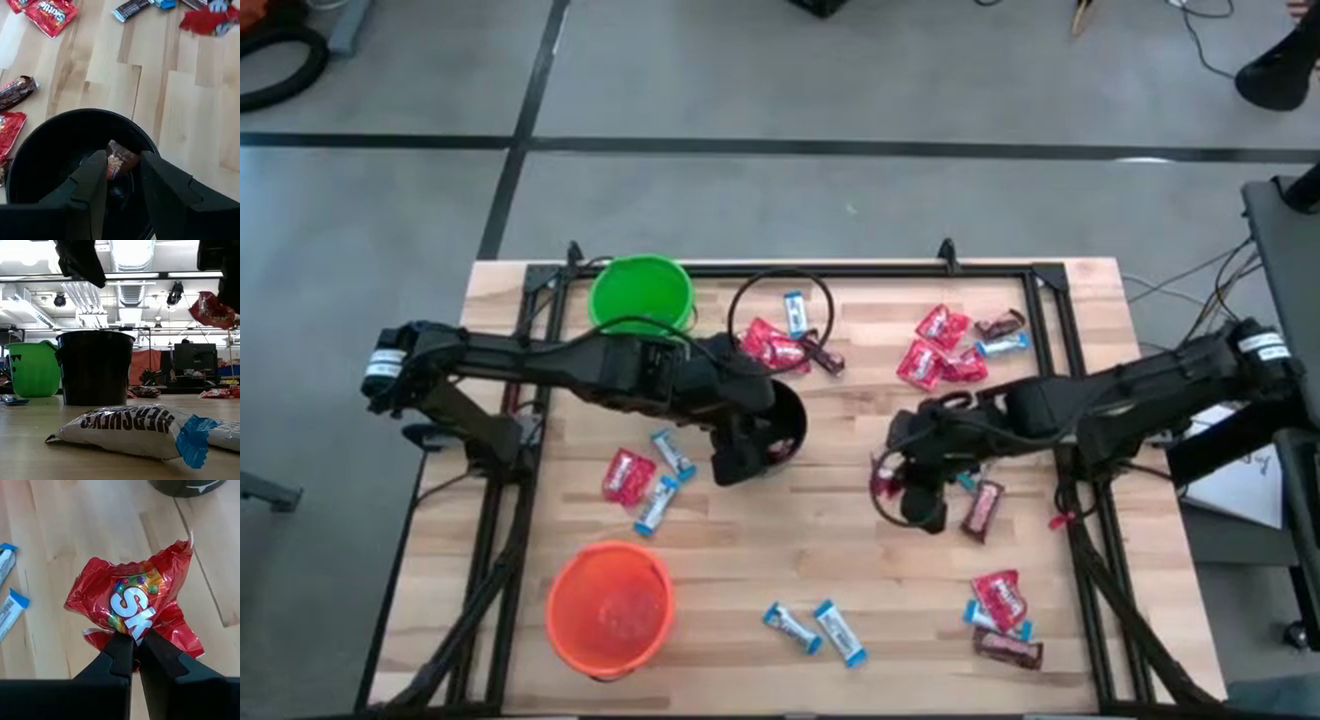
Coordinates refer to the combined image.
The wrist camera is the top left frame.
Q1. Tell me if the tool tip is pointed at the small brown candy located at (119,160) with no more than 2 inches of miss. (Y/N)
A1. N.

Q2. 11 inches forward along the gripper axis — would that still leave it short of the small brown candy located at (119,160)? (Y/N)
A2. N.

